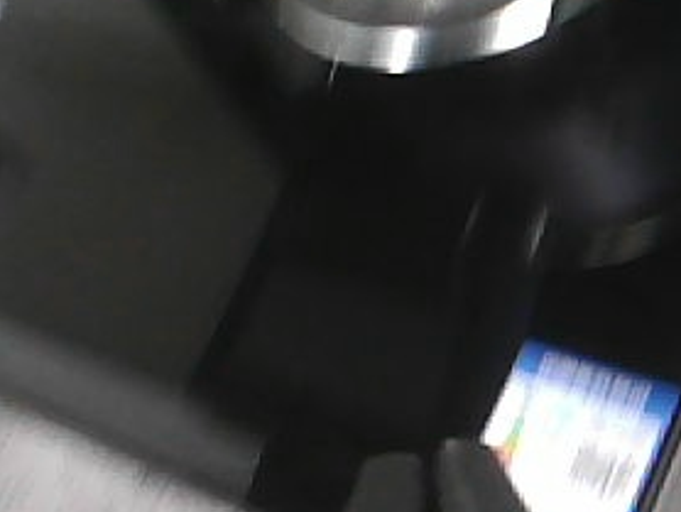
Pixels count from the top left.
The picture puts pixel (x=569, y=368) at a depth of 0.310 meters.
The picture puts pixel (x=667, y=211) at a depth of 0.321 meters.
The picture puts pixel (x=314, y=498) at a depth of 0.326 meters.
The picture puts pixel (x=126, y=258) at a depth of 0.410 meters.
